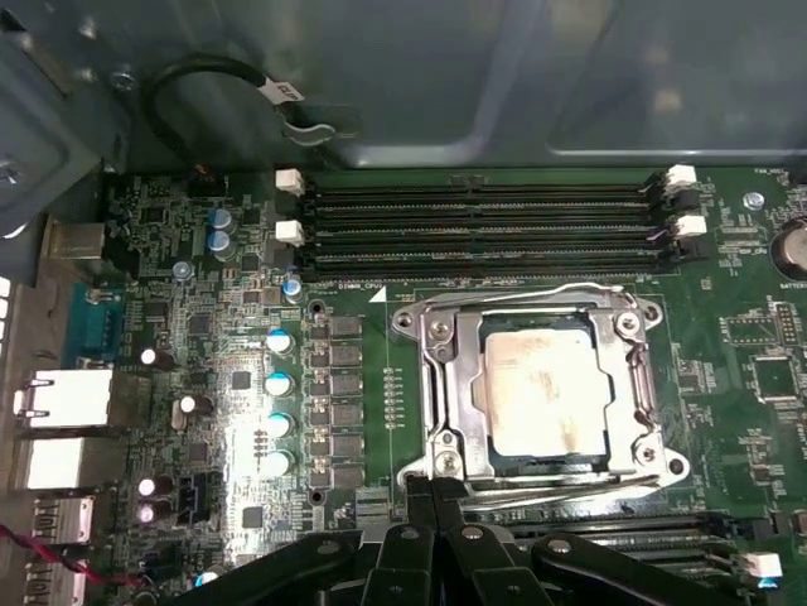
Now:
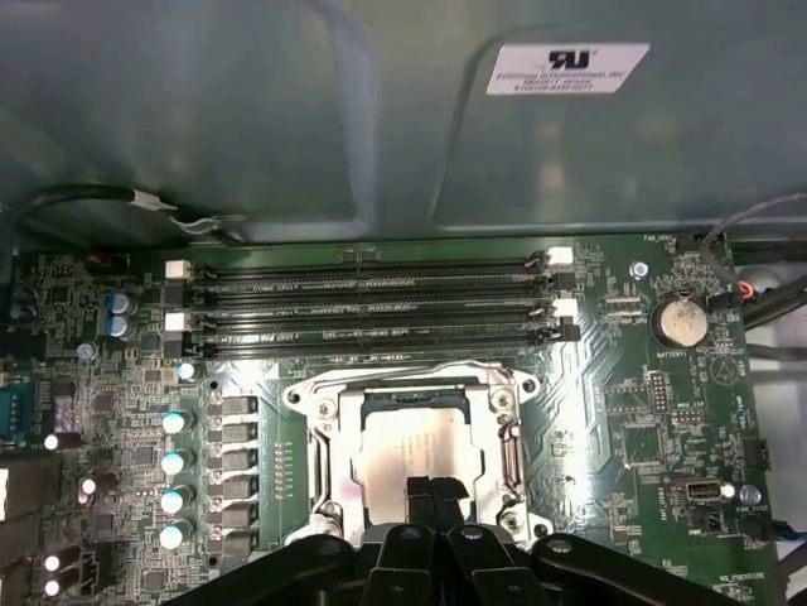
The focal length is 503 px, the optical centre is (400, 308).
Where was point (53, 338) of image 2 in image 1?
[147, 258]
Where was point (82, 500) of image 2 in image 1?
[176, 425]
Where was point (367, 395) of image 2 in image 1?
[485, 317]
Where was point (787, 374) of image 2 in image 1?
out of view
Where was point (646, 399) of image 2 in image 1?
[774, 331]
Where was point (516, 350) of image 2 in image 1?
[634, 277]
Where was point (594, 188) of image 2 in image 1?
[732, 89]
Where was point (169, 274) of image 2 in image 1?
[279, 183]
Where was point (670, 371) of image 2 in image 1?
[796, 303]
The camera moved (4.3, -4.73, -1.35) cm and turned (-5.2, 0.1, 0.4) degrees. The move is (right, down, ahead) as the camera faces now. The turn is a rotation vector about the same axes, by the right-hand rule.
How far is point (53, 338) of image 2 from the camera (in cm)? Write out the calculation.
Match in image 1: (147, 258)
Lens distortion: small
Without the rotation = (147, 258) rotated by (5.2, -0.1, -0.4) degrees = (142, 213)
Shift in y = 213 - 338 = -125 px
Pixels from centre = 213 - 308 = -95 px
Depth = (focal length · move down - pixels from centre · move ahead) / shift = (503 · (-4.73) - (-95) · (-1.35)) / (-125) = (-2379.19 - 128.25) / (-125) = -2507.44 / (-125) = 20.1 cm
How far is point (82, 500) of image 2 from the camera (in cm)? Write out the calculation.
Match in image 1: (176, 425)
Lens distortion: small
Without the rotation = (176, 425) rotated by (5.2, -0.1, -0.4) degrees = (179, 379)
Shift in y = 379 - 500 = -121 px
Pixels from centre = 379 - 308 = 71 px
Depth = (focal length · move down - pixels from centre · move ahead) / shift = (503 · (-4.73) - 71 · (-1.35)) / (-121) = (-2379.19 - (-95.85)) / (-121) = -2283.34 / (-121) = 18.9 cm
